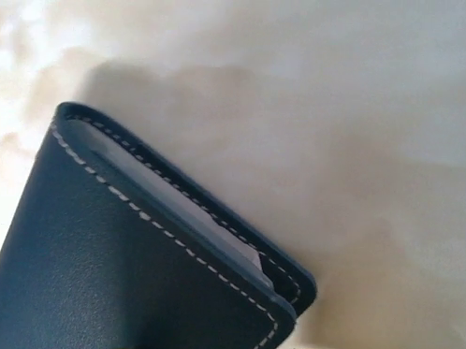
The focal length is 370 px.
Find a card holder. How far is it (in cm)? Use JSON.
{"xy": [111, 262], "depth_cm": 8.8}
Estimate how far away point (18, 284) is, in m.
0.10
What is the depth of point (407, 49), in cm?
7.0
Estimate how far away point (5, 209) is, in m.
0.12
